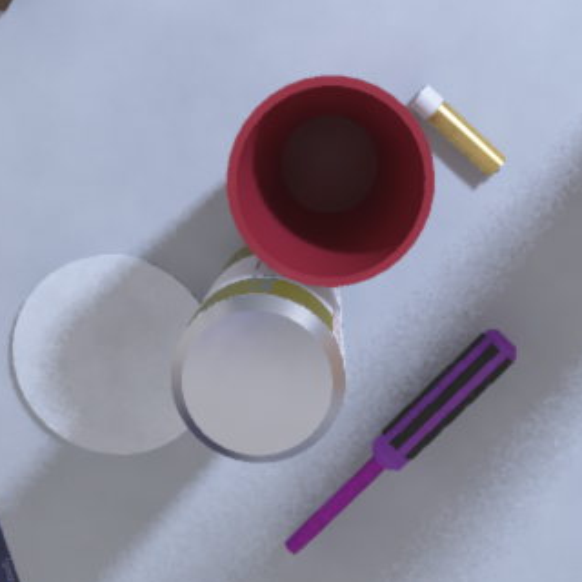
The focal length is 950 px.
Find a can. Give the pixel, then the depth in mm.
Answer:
[260,364], 281 mm

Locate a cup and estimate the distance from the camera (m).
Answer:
[330, 180], 0.399 m

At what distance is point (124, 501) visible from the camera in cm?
43.4

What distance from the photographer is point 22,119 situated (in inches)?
15.87

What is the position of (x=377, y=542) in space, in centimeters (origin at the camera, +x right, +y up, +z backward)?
(4.0, -11.7, -43.3)

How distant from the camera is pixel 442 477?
42.6cm

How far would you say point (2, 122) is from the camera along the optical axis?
40.4 centimetres

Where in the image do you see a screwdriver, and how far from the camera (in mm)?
(419, 424), 402 mm

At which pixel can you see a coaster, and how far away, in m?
(104, 351), 0.417 m

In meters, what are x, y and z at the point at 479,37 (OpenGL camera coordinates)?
(0.075, 0.101, -0.391)

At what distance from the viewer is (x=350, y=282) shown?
307 mm

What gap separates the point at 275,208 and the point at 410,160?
6.0 centimetres

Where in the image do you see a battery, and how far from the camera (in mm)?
[457, 131], 387 mm

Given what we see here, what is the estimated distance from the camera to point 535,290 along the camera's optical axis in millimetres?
409

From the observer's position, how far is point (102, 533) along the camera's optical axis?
1.435ft

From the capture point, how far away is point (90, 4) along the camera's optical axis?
0.394 meters
